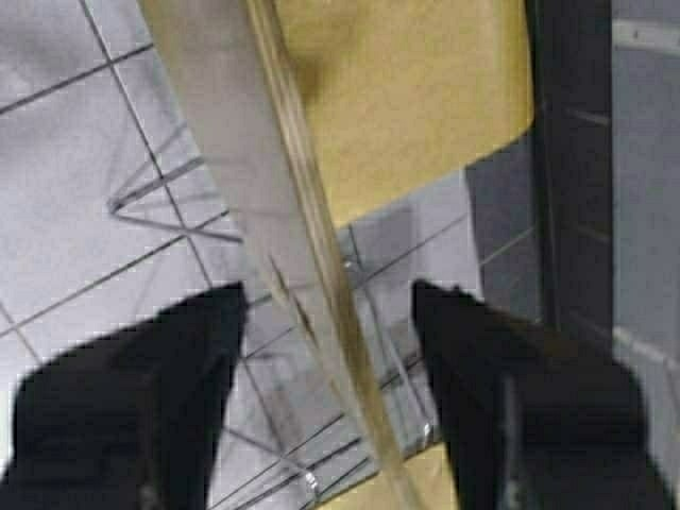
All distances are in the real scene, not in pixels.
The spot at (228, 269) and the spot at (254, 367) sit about 0.20 meters from each other.
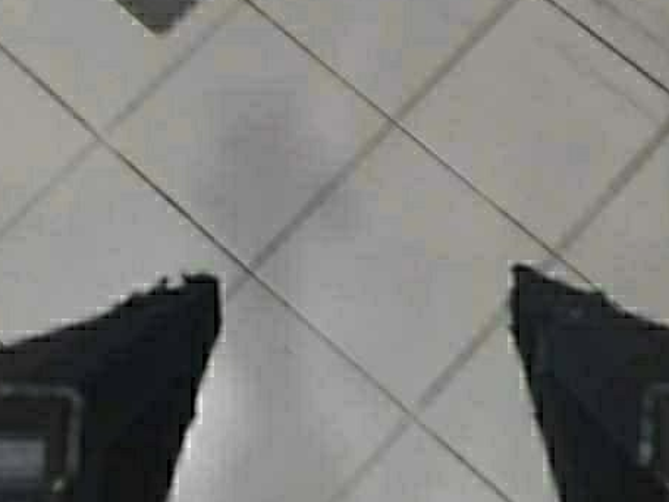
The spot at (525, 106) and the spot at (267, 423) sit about 0.53 meters from each other.
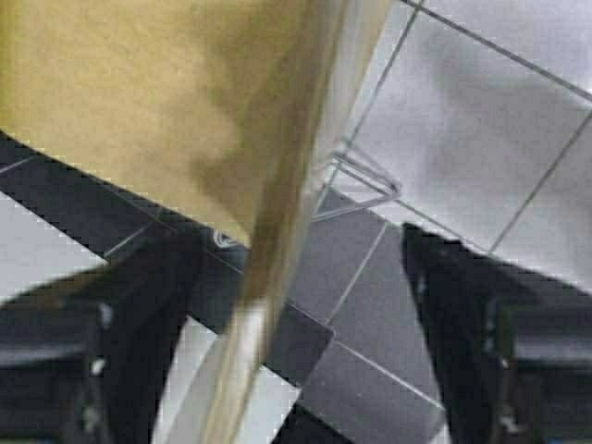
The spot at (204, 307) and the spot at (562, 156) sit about 0.63 meters from each other.
